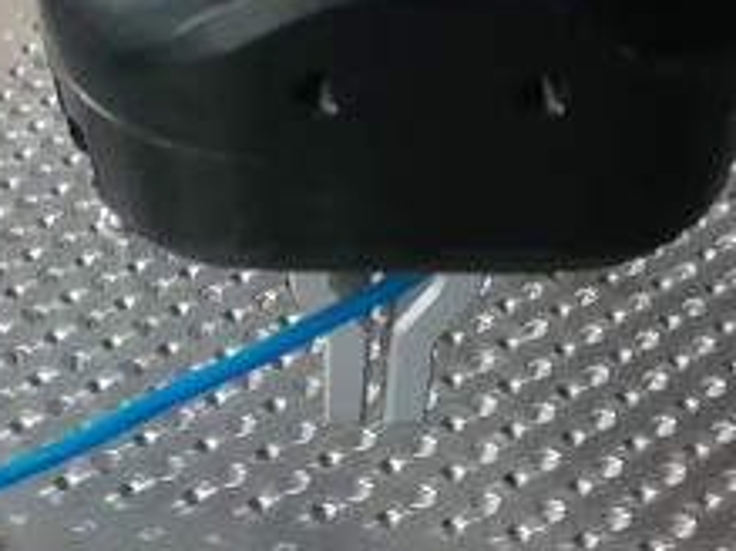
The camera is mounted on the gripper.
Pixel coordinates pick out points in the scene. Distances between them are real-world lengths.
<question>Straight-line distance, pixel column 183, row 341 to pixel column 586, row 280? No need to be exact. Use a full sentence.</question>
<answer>Taking depth into account, pixel column 183, row 341 and pixel column 586, row 280 are 0.16 meters apart.</answer>
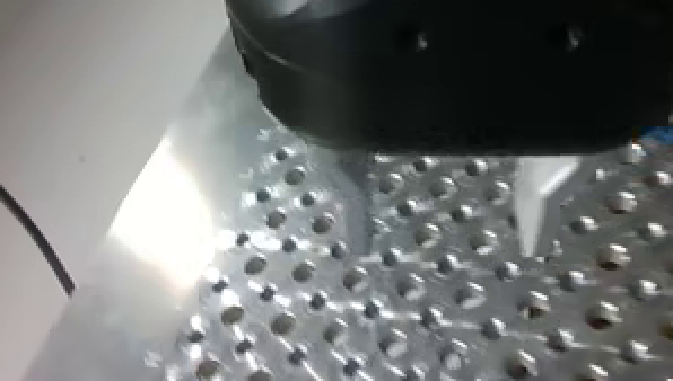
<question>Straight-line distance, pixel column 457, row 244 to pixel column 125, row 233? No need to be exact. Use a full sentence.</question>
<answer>Taking depth into account, pixel column 457, row 244 and pixel column 125, row 233 are 0.14 meters apart.</answer>
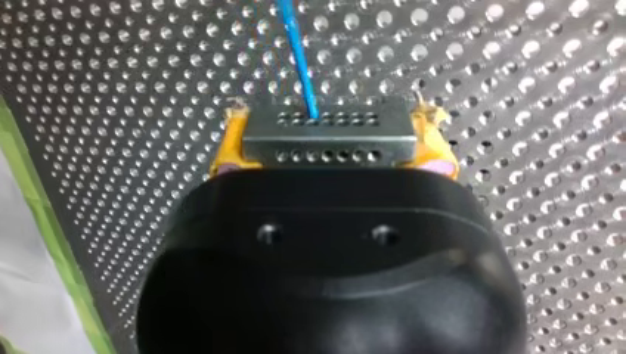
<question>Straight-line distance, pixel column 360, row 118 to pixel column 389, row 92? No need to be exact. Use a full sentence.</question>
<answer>Taking depth into account, pixel column 360, row 118 and pixel column 389, row 92 are 0.16 meters apart.</answer>
